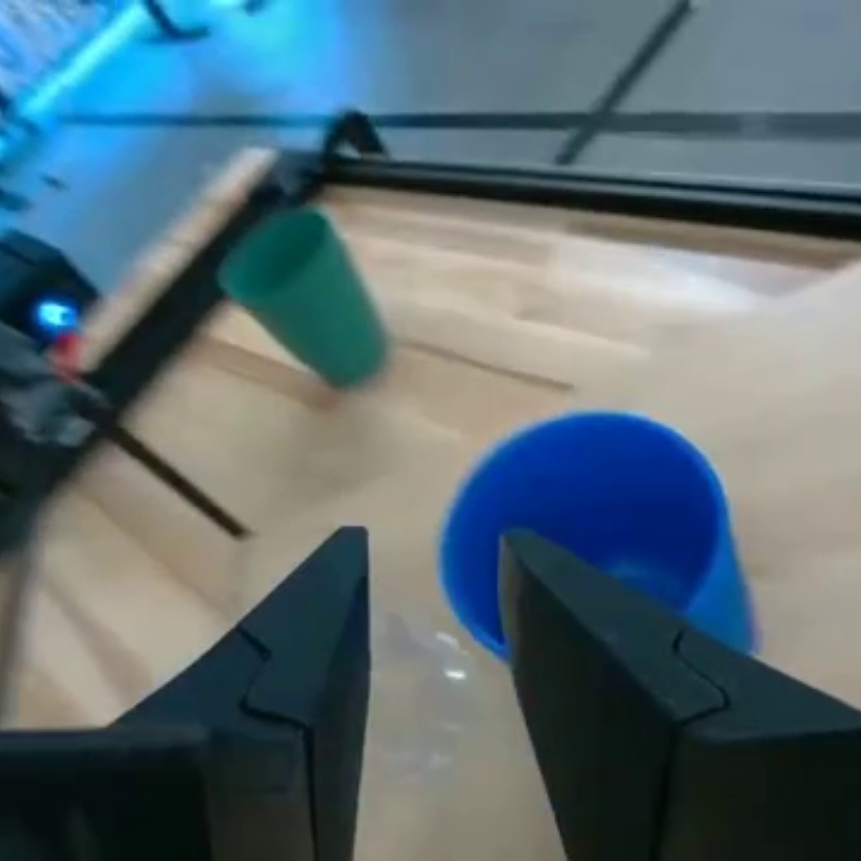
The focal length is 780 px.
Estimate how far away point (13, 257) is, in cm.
206.9
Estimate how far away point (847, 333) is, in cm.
33.2
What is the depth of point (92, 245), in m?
3.123
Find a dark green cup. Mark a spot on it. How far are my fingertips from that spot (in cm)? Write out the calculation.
Where the fingertips would meet: pixel (456, 559), depth ≈ 10.9 cm
Dark green cup: pixel (312, 292), depth ≈ 46.6 cm
Ahead = object depth - fingertip depth = 46.6 - 10.9 = 35.7 cm
Right of the fingertips ≈ -5.1 cm
Down from the fingertips ≈ -9.8 cm
Distance = √(ahead² + right² + down²) = √(35.7² + (-5.1)² + (-9.8)²) = 37.4 cm
